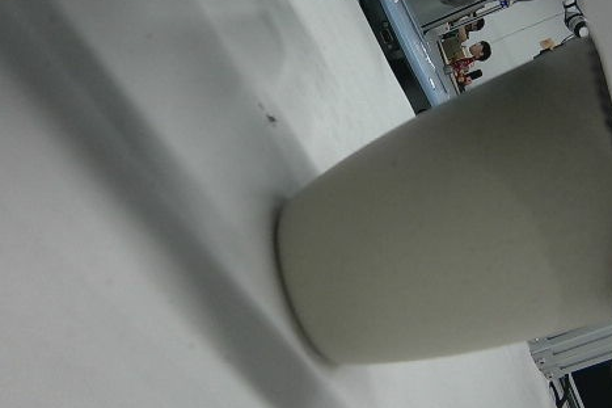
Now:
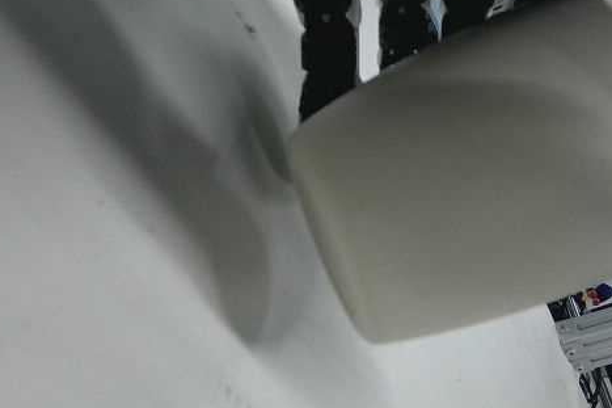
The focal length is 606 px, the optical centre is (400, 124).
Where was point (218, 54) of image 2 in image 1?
[252, 156]
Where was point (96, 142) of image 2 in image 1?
[181, 284]
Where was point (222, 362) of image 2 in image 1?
out of view
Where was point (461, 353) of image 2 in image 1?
[458, 392]
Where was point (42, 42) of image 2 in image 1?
[133, 200]
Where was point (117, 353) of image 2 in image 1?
out of view
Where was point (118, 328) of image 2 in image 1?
out of view
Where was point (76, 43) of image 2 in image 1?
[156, 191]
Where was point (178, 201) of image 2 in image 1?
[243, 320]
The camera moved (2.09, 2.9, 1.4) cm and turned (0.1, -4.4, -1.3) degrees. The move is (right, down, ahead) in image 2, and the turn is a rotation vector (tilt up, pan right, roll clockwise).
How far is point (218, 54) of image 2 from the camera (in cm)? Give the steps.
Same point in image 1: (252, 156)
Lens distortion: small
Without the rotation = (252, 156) rotated by (-0.1, 4.4, 1.3) degrees = (300, 154)
Shift in y = 154 - 54 = 100 px
Pixels from centre = 154 - 124 = 30 px
Depth = (focal length * move down - pixels from centre * move ahead) / shift = (606 * 2.9 - 30 * 1.4) / 100 = (1757.4 - 42) / 100 = 1715.4 / 100 = 17.2 cm
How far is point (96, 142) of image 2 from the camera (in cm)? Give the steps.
Same point in image 1: (181, 284)
Lens distortion: small
Without the rotation = (181, 284) rotated by (-0.1, 4.4, 1.3) degrees = (229, 277)
Shift in y = 277 - 142 = 135 px
Pixels from centre = 277 - 124 = 153 px
Depth = (focal length * move down - pixels from centre * move ahead) / shift = (606 * 2.9 - 153 * 1.4) / 135 = (1757.4 - 214.2) / 135 = 1543.2 / 135 = 11.4 cm
